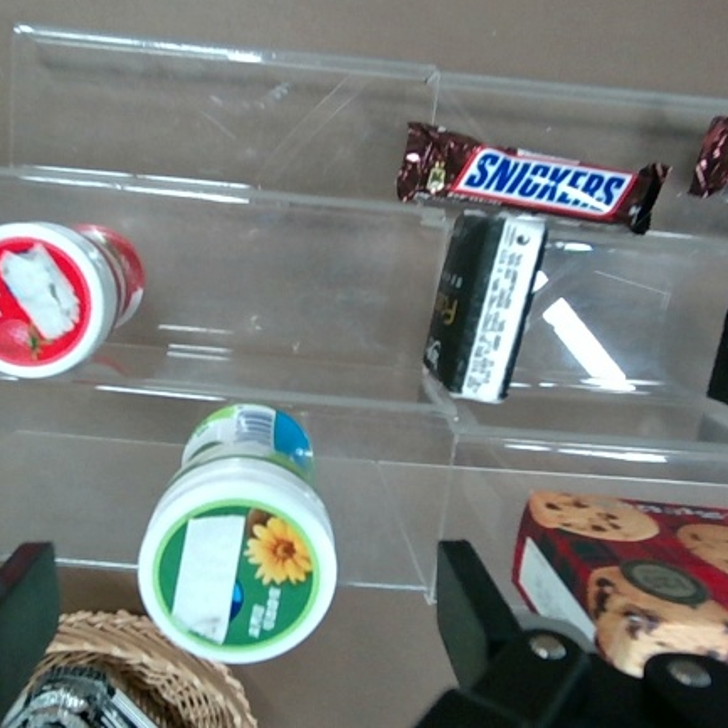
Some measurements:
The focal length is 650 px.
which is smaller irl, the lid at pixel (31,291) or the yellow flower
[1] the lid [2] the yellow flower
2
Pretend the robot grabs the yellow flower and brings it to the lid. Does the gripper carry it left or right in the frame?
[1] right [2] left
2
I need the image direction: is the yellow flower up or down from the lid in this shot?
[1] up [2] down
2
